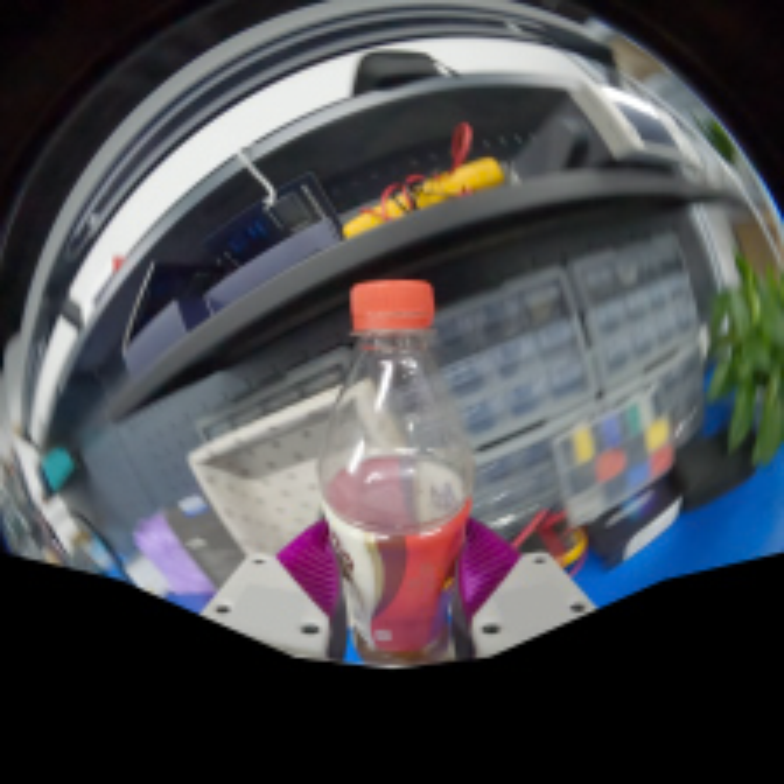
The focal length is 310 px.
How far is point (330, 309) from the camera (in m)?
0.513
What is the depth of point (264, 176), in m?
0.299
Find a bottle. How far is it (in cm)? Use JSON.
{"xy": [397, 467], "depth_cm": 8.8}
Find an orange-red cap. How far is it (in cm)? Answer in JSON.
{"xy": [379, 302], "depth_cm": 9.0}
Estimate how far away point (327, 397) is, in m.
0.282
